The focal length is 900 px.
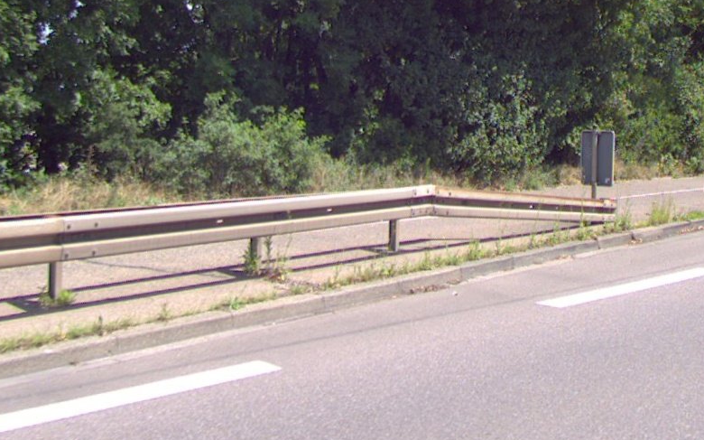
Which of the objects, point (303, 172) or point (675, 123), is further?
point (675, 123)

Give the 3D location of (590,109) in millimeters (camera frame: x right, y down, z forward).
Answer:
(5468, -2441, 20445)

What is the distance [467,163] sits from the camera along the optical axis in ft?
54.1

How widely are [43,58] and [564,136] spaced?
1143 centimetres

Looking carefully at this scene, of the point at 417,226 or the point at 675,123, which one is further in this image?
the point at 675,123

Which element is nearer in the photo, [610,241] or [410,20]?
[610,241]

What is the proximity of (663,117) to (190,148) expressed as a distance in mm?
13344

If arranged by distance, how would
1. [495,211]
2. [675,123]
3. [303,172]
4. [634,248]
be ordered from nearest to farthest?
1. [495,211]
2. [634,248]
3. [303,172]
4. [675,123]

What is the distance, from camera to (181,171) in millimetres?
11977

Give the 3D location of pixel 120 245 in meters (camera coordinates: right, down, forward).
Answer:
(-1.71, 0.18, 6.65)

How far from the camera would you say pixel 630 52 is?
20442mm

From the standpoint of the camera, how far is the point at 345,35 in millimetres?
14197

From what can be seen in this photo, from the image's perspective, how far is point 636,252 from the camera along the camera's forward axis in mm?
10668

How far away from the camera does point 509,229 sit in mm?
11409

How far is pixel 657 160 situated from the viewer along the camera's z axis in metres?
20.9

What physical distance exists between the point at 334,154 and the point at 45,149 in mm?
4762

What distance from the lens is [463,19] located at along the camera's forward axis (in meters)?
16.4

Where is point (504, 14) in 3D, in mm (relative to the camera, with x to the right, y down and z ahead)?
(2959, -3826, 17081)

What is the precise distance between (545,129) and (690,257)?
775cm

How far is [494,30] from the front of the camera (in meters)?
16.8

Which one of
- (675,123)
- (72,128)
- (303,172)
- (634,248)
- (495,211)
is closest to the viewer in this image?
(495,211)

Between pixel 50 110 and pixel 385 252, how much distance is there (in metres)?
5.21

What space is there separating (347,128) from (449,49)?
2.65 metres
